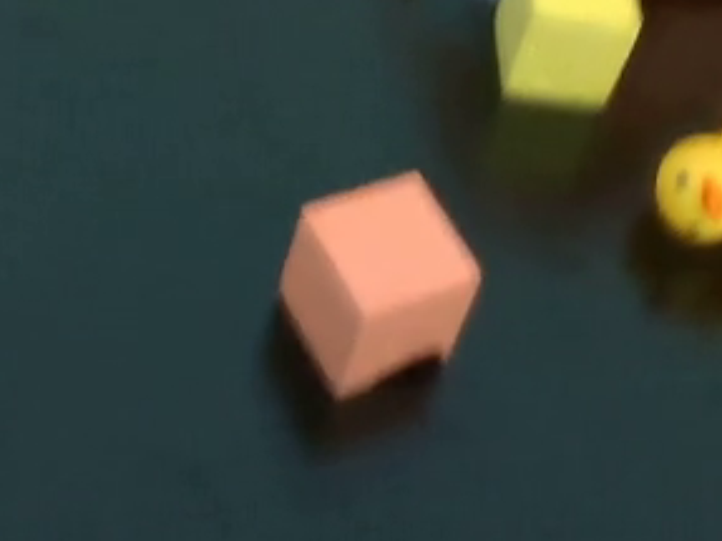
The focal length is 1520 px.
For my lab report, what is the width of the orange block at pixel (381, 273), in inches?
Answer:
2.2 in.
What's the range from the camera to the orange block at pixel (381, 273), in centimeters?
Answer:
40.8 cm.
